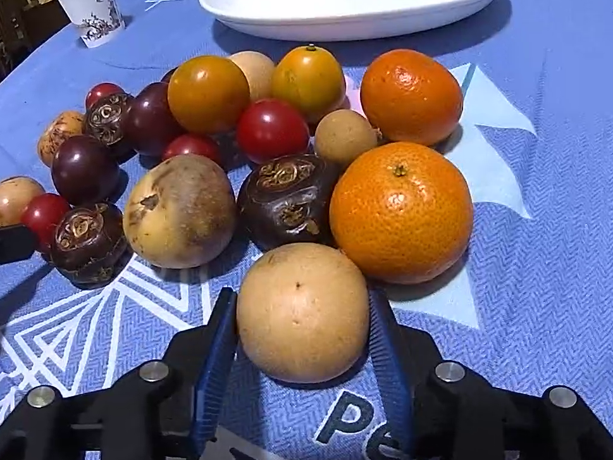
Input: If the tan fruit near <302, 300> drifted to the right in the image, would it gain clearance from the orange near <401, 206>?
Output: No.
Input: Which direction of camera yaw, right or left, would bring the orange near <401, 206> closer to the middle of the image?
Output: Right.
